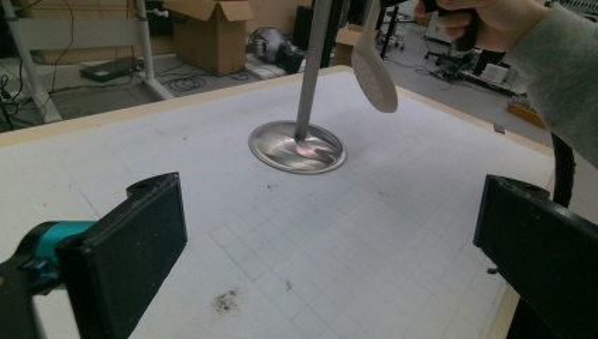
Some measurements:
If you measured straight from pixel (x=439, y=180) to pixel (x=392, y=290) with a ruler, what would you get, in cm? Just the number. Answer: 23.1
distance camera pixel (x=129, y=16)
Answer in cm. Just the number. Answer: 170.5
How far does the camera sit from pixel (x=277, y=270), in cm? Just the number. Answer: 27.7
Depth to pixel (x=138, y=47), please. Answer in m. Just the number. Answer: 2.037
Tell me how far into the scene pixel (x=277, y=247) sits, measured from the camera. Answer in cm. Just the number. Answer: 29.9
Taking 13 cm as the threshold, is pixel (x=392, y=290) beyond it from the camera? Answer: Yes.
